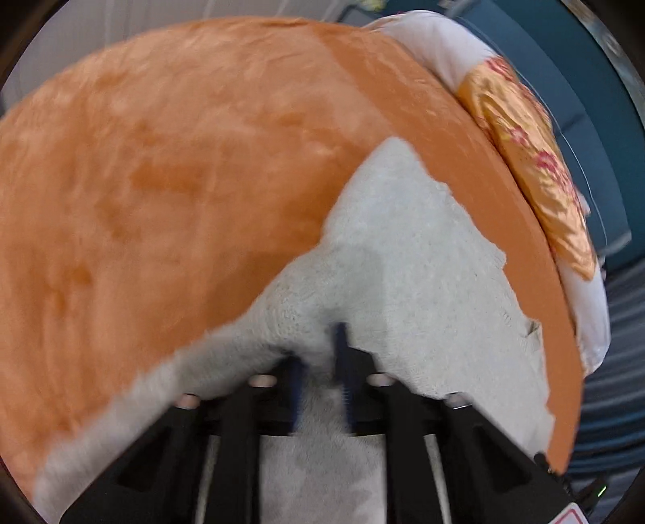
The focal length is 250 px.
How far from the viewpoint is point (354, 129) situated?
211 millimetres

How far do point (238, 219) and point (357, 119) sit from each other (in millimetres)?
174

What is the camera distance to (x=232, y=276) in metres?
0.12

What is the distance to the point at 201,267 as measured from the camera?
0.382 ft

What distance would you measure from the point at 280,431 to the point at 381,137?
0.26 meters

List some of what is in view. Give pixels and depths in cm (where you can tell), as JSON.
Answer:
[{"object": "orange bed cover", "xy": [181, 169], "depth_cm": 12.3}, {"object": "small white fleecy garment", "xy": [410, 274], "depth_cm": 16.3}, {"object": "white pillow", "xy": [434, 44]}]

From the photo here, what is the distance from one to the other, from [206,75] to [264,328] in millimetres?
215

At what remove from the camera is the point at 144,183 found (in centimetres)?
10.9

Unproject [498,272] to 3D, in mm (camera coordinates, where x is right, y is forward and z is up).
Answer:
(205, 241, -2)

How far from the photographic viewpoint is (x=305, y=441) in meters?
0.10

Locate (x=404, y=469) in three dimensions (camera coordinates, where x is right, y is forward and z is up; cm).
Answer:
(1.9, 4.4, -4.8)

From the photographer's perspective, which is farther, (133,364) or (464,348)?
(464,348)

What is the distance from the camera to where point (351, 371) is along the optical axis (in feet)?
0.29

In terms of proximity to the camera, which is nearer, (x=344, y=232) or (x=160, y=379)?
(x=160, y=379)

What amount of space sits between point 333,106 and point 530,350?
1.294ft

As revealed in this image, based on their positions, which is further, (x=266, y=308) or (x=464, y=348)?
(x=464, y=348)

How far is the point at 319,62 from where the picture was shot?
234 millimetres

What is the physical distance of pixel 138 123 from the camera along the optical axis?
113 mm
